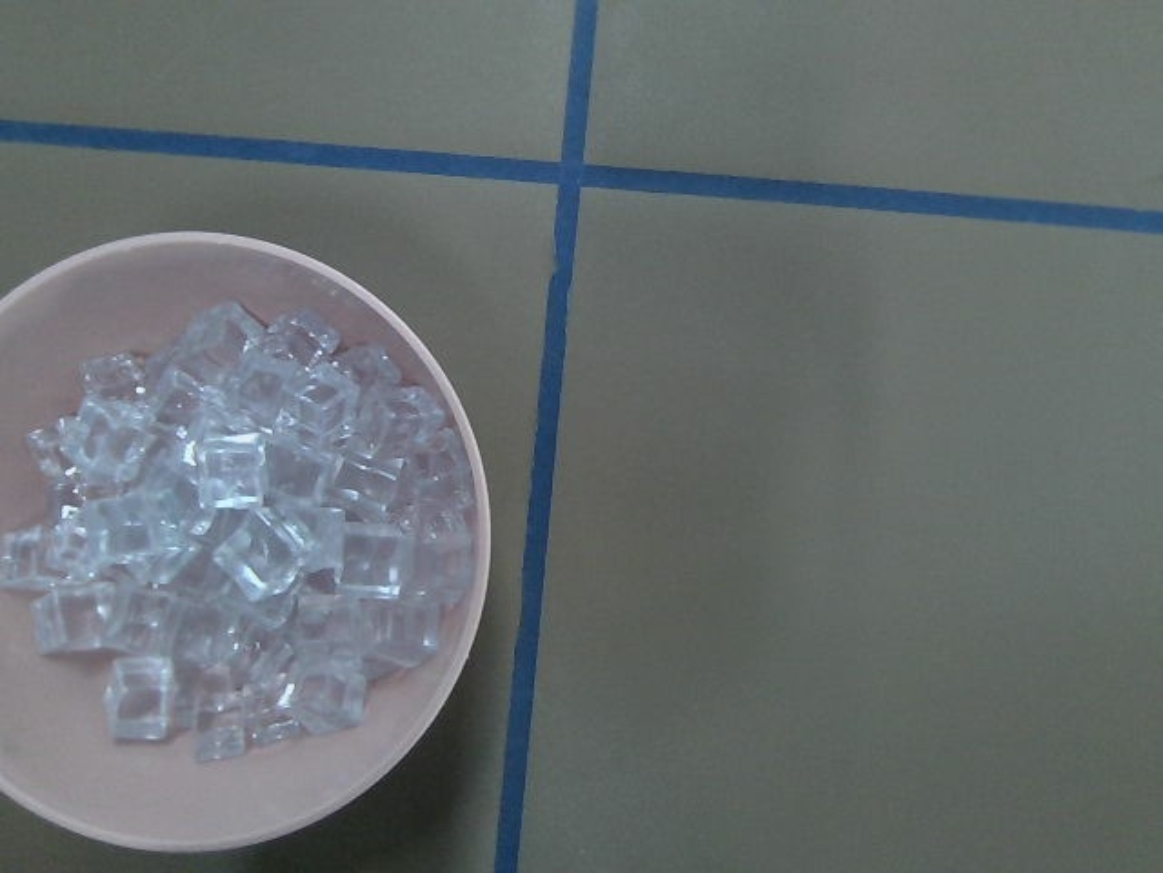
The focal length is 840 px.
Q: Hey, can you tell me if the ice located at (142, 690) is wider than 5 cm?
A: No.
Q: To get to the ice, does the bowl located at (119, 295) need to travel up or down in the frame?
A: Down.
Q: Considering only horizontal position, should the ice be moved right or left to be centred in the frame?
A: Right.
